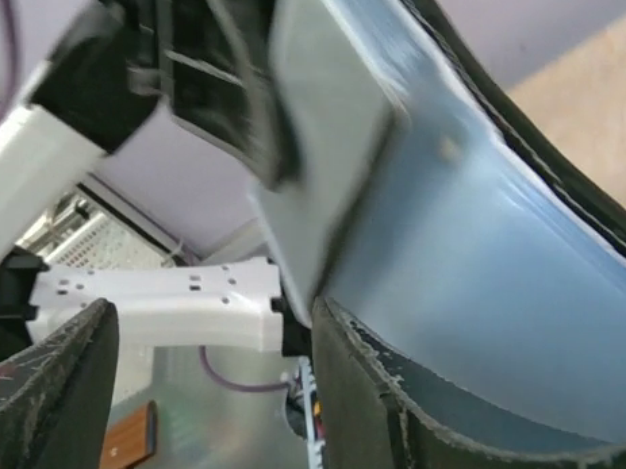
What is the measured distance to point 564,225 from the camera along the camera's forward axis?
101 millimetres

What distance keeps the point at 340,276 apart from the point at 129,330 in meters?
0.329

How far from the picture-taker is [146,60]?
0.215m

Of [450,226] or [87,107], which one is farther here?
[87,107]

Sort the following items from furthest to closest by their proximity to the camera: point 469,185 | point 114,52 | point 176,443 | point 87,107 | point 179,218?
point 179,218 → point 176,443 → point 87,107 → point 114,52 → point 469,185

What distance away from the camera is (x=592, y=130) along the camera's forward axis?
0.563 m

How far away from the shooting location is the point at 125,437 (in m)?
0.677

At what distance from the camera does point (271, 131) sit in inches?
6.18

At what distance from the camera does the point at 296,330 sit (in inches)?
17.50

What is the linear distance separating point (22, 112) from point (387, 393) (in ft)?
0.968

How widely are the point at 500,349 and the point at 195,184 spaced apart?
0.679 meters

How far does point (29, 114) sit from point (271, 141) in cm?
21.3

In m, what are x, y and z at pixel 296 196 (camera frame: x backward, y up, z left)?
(-0.161, 0.010, 0.005)

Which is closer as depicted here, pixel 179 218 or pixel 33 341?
pixel 33 341

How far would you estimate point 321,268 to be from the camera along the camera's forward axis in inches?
6.20

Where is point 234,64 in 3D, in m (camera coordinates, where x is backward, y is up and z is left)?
(-0.179, 0.053, 0.025)

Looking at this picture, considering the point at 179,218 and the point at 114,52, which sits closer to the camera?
the point at 114,52

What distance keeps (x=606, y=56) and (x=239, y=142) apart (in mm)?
543

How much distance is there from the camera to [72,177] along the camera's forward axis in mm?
341

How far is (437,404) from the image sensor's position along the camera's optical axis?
8.5 centimetres

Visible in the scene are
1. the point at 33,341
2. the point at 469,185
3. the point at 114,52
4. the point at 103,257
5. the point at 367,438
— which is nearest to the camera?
the point at 367,438

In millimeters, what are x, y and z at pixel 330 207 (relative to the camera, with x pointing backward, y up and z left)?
(-143, 7, -4)

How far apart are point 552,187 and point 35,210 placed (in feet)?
1.095
